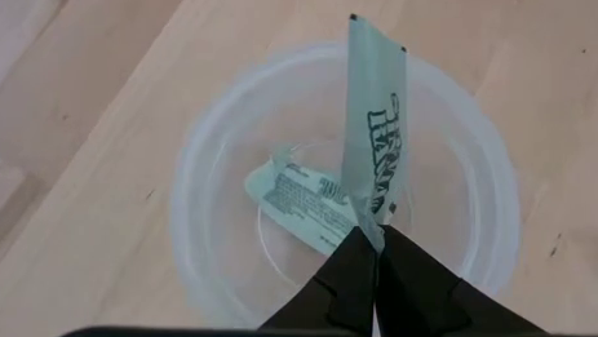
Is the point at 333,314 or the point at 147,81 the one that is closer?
the point at 333,314

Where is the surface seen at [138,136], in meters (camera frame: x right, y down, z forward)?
(-0.073, -0.015, 0.195)

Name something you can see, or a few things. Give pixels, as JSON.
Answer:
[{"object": "clear cup", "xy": [215, 155]}]

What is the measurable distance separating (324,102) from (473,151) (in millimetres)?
74

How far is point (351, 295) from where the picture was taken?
2.65 inches

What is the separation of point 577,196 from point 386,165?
5.79 inches

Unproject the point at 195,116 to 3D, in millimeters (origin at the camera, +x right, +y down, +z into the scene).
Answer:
(-47, -24, 196)

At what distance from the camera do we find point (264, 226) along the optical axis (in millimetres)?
185

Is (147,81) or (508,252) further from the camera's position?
(147,81)

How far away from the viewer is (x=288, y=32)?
0.667 feet

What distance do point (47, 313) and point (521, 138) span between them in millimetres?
224

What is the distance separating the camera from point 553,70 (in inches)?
7.75

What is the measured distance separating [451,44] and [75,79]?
18.0cm

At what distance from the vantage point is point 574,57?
198 millimetres

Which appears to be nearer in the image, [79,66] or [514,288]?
[514,288]

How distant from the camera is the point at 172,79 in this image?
0.200m

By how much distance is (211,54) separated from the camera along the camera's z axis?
202 millimetres

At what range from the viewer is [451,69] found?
7.80 inches
